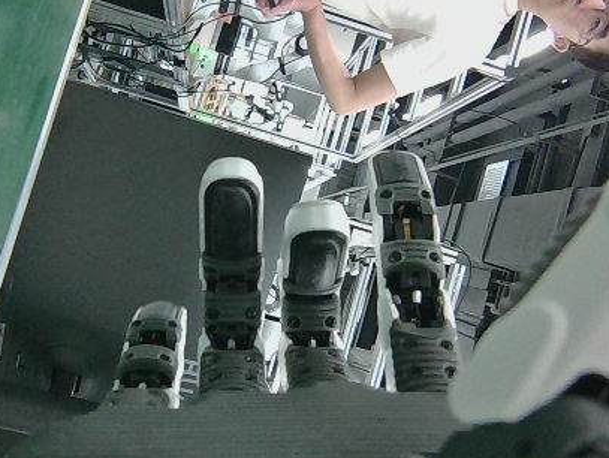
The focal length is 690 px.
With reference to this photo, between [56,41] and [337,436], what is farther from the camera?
[56,41]

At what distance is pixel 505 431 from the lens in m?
0.088

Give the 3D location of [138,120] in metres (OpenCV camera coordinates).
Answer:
(-0.141, -0.092, 0.580)

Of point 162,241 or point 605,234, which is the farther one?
point 162,241

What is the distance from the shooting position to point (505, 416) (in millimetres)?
89

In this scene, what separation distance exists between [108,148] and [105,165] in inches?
0.59

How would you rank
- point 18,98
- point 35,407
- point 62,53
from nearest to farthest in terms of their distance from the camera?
point 18,98 < point 62,53 < point 35,407

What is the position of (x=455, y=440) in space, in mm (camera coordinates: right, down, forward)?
(20, 28, 93)

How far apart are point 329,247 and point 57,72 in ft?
0.355

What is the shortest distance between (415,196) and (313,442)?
12.1 centimetres

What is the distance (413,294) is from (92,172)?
1.471ft

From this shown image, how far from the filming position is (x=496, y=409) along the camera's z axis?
91 mm

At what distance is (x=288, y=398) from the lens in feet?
0.556

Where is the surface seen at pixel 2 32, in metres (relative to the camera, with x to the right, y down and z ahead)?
(-0.074, -0.048, 0.164)

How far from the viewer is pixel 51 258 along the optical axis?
0.618 metres

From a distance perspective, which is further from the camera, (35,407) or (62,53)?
(35,407)

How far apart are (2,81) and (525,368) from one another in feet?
0.485

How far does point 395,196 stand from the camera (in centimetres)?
21.2

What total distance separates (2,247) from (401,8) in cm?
138.5

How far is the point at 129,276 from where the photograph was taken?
621 mm

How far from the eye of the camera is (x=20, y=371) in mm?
660

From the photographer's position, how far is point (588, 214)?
10.2 cm

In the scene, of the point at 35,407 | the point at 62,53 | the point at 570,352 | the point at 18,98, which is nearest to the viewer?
the point at 570,352
